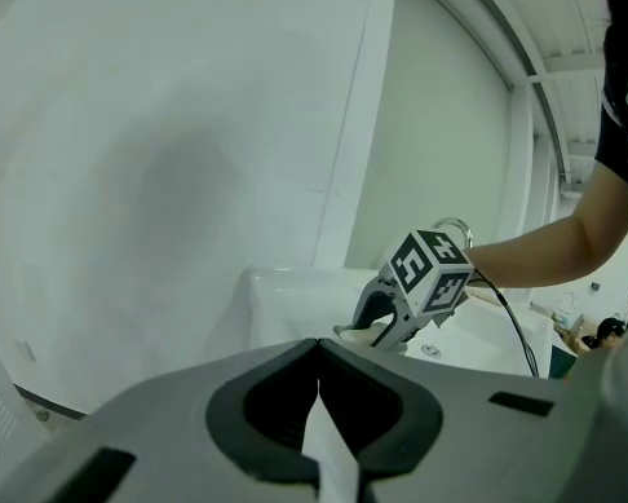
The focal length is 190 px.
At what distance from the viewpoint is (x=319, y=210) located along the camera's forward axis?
47.1 centimetres

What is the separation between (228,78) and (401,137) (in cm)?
68.2

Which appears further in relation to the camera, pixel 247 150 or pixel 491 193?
pixel 491 193

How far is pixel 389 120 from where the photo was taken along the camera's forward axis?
0.660m

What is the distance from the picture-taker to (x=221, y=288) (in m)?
0.432

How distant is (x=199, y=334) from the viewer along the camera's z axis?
440 millimetres

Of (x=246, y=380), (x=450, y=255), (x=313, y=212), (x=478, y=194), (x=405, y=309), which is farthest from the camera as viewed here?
(x=478, y=194)

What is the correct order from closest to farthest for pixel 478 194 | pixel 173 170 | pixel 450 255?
pixel 450 255, pixel 173 170, pixel 478 194

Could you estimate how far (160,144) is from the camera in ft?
0.993

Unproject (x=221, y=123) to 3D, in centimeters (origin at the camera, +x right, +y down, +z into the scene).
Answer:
(-19.2, -26.3, 33.6)

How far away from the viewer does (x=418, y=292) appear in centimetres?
19.6

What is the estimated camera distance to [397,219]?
2.597 ft

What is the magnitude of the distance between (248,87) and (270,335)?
1.588ft

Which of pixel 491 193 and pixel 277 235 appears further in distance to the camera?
pixel 491 193

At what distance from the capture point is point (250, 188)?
0.396m

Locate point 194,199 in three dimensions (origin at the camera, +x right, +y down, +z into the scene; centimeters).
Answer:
(-24.8, -10.6, 36.0)

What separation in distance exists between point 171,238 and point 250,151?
0.821 feet

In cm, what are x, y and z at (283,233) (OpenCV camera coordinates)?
(-7.1, -4.2, 45.2)

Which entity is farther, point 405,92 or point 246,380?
point 405,92

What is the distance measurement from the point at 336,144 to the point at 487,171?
4.637ft

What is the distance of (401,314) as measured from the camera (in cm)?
23.7

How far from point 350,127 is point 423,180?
557 millimetres

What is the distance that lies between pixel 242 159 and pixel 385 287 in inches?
14.52
